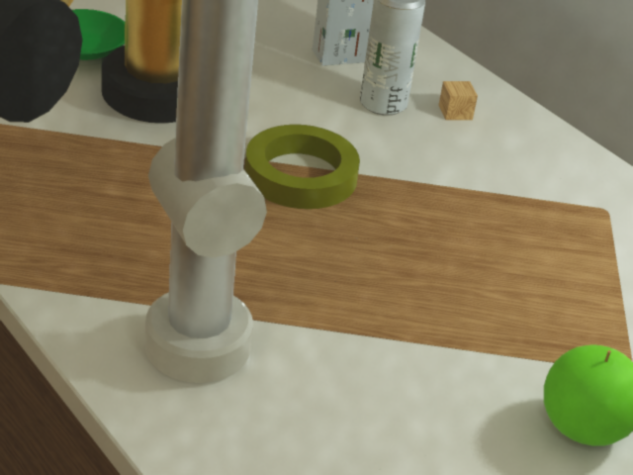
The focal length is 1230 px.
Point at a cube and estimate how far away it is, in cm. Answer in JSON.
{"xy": [458, 100], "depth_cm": 131.9}
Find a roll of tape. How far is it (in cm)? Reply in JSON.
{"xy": [303, 187], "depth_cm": 116.4}
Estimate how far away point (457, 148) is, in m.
1.29
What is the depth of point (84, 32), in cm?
139.6
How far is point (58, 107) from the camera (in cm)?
127.6
